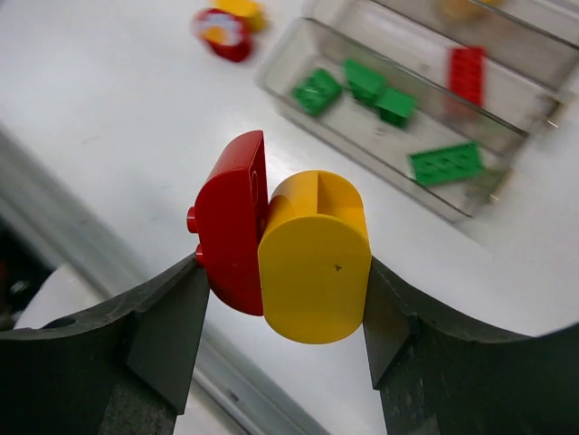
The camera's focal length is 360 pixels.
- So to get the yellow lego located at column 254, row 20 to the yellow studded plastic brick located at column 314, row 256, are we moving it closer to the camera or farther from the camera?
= closer
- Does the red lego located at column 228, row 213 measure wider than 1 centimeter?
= yes
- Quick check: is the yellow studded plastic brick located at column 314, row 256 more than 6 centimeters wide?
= no
